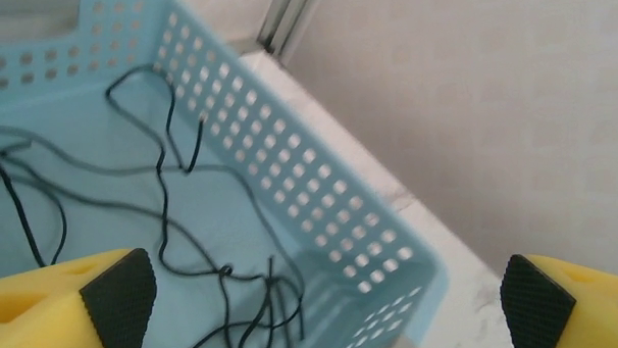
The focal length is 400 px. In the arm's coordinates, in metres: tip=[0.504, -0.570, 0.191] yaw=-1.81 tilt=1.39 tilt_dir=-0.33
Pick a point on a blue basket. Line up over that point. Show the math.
Blue basket: pixel (374, 279)
Where the gripper would land: below the image
Gap right in the image ~ 0.101 m
Gap up in the image ~ 0.099 m
Image right, in the arm's axes = (cos(yaw), sin(yaw)) = (cos(-1.81), sin(-1.81)) = (-0.237, -0.972)
Image up, in the arm's axes = (-sin(yaw), cos(yaw)) = (0.972, -0.237)
Move = gap right * image right + gap up * image up = 0.101 * (-0.237, -0.972) + 0.099 * (0.972, -0.237) = (0.072, -0.122) m
Goal = tip + move = (0.504, -0.570) + (0.072, -0.122) = (0.576, -0.692) m
Distance to move = sqrt(0.072**2 + (-0.122)**2) = 0.142 m
Already lined up (within 0.02 m)? 0.142 >= 0.02, so no
